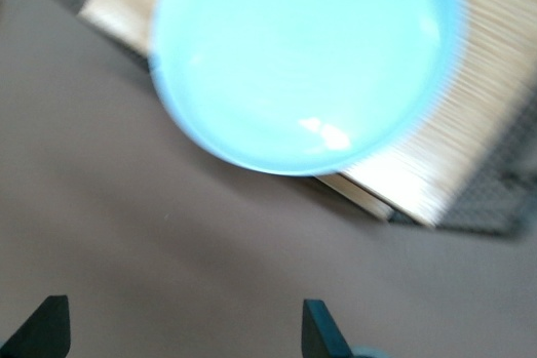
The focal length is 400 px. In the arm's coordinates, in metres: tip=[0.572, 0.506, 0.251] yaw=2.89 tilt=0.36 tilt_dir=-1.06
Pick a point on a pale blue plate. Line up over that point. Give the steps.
Pale blue plate: pixel (308, 31)
Where the gripper would land: (266, 253)
Gap right in the picture ≈ 0.053 m
Gap up in the picture ≈ 0.157 m
Picture right, in the arm's axes = (cos(yaw), sin(yaw)) = (cos(2.89), sin(2.89)) = (-0.969, 0.249)
Picture up, in the arm's axes = (-sin(yaw), cos(yaw)) = (-0.249, -0.969)
Move = gap right · picture right + gap up · picture up = 0.053 · (-0.969, 0.249) + 0.157 · (-0.249, -0.969) = (-0.090, -0.139) m
Target = tip + move = (0.572, 0.506) + (-0.090, -0.139) = (0.482, 0.367) m
Distance to move = √((-0.090)² + (-0.139)²) = 0.166 m
Lined up to begin with (within 0.02 m)? 0.166 ≥ 0.02, so no
